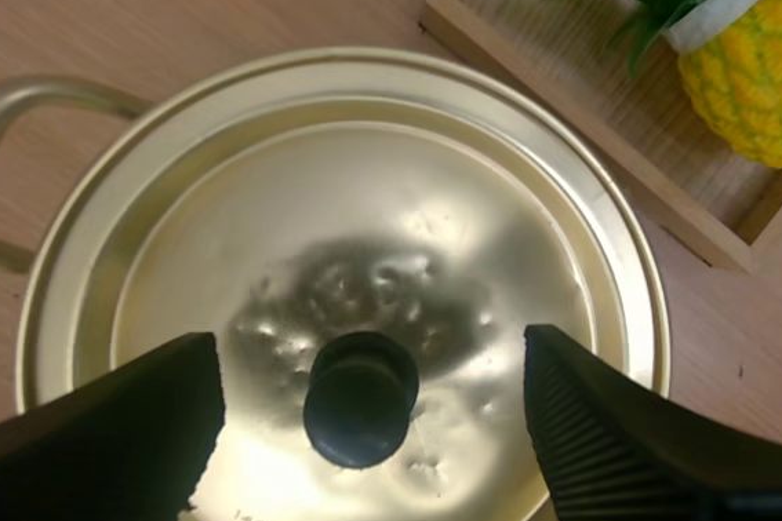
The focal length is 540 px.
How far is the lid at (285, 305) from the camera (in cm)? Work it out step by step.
Physical size: about 16.3 cm
Edges: (25, 305), (665, 305)
Size in pixels = 665 - 25 = 640 px
Depth = focal length * physical size / size in pixels = 540 * 16.3 / 640 = 13.8 cm
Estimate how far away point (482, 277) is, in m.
0.145
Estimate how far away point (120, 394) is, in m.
0.082
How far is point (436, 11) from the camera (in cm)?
18.7
